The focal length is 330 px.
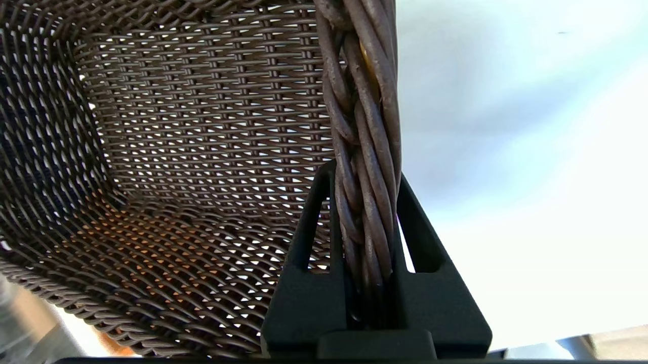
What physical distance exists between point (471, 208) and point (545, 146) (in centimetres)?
7.7

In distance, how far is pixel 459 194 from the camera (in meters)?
0.299

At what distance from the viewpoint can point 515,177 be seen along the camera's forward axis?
27.4 centimetres

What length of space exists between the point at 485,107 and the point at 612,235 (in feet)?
0.460

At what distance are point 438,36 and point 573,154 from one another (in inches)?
5.55

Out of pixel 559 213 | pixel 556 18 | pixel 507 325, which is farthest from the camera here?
pixel 507 325

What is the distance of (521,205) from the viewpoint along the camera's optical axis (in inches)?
10.94

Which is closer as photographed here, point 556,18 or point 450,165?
point 556,18

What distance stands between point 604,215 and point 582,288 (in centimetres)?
6.7

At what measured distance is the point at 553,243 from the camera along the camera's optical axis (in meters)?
0.275

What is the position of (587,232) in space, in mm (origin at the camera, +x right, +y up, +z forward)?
(212, -39, 261)

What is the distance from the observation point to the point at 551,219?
271 mm

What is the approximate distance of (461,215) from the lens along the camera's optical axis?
303 mm

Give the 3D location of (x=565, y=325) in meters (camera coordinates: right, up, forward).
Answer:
(0.214, -0.126, 0.288)

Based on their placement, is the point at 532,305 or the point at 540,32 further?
the point at 532,305

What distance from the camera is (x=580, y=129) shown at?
245mm

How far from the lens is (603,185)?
24.8 cm

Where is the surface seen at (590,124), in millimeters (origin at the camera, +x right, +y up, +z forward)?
(198, 44, 241)

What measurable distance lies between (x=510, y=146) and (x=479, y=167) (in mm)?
30

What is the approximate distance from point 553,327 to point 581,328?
20 millimetres

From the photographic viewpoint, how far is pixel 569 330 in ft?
0.944

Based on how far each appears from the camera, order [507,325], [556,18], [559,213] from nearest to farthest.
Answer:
[556,18] → [559,213] → [507,325]
